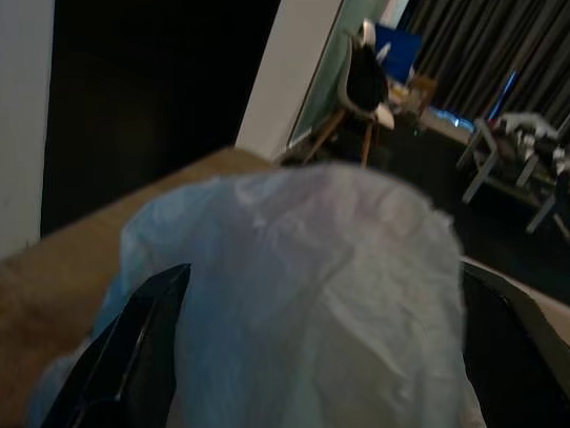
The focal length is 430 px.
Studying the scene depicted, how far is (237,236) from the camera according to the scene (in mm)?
94

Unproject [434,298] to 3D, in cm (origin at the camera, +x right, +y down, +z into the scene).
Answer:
(2.9, 1.6, 8.1)

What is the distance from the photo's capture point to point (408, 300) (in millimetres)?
80

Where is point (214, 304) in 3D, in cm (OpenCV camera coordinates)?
(-1.6, 2.0, 9.5)

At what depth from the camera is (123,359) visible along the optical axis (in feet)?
0.235

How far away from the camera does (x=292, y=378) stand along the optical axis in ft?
0.242

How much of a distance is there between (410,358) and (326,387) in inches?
0.62

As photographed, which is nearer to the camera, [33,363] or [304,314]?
[304,314]

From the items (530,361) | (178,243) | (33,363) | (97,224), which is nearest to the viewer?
(530,361)

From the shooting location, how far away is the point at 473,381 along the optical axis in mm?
78

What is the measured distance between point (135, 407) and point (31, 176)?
2.393 feet

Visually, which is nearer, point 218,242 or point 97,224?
point 218,242

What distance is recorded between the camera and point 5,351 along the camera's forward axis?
20.6cm

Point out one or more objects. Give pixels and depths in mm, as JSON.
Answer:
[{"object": "bag", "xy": [308, 316], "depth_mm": 79}]

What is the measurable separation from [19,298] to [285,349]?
0.216 metres

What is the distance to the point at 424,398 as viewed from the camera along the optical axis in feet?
0.237

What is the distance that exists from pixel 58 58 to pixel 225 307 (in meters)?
0.670

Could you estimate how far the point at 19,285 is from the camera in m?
0.241
